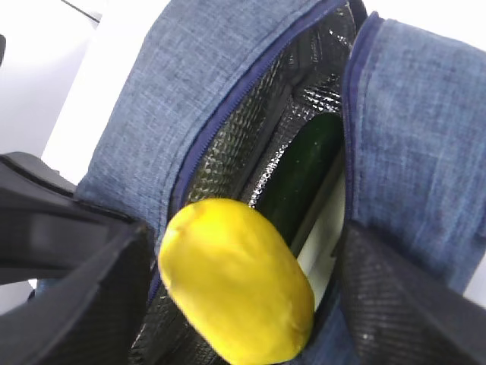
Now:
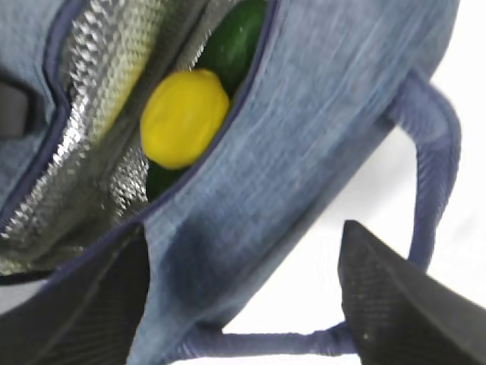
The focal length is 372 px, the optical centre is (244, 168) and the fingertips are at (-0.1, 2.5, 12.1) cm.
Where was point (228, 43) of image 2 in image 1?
[303, 157]
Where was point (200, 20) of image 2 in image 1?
[273, 137]
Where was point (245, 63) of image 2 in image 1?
[321, 174]
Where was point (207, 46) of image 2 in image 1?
[283, 157]
